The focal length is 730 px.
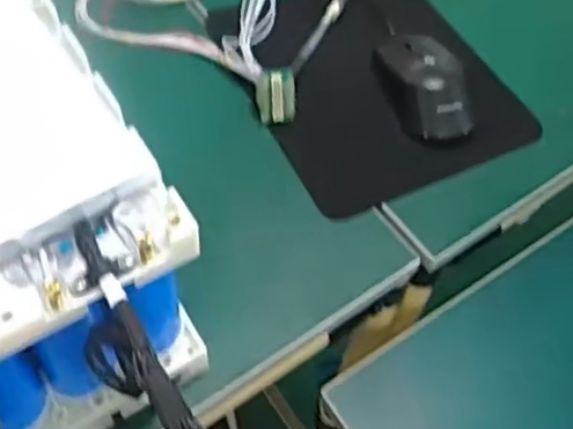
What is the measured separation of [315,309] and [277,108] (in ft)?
0.50

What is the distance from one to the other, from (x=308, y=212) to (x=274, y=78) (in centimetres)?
10.6

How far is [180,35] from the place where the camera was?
0.61 meters

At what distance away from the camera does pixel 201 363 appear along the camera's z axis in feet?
1.50

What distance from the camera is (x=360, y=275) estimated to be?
0.52 m

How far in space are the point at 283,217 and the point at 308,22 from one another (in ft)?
0.61

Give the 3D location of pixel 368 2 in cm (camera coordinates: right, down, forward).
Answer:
(7.4, -19.2, 64.4)

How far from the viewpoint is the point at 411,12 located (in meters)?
0.63

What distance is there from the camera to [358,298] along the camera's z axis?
0.52 metres

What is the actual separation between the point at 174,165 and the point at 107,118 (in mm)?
208

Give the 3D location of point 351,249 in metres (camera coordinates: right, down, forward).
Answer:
(0.045, 0.022, 0.526)

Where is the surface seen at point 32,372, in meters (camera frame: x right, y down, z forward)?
(-0.138, 0.084, 0.409)

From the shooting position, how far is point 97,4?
616 millimetres

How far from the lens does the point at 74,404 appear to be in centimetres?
42.5

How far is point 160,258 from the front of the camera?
33.6 cm

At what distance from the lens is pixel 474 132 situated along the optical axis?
0.58 meters
